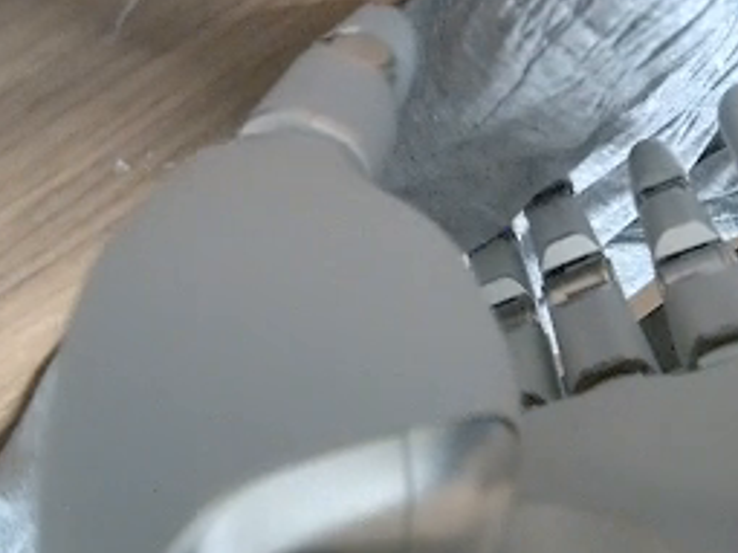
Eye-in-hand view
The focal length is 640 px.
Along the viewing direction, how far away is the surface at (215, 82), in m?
I'd estimate 0.137 meters.
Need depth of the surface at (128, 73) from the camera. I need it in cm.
Its depth is about 12.5 centimeters.
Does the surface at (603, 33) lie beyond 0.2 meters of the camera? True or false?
False
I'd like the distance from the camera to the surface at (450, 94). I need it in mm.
About 129 millimeters from the camera.
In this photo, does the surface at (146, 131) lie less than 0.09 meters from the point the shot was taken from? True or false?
False
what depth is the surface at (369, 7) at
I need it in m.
Looks like 0.133 meters.
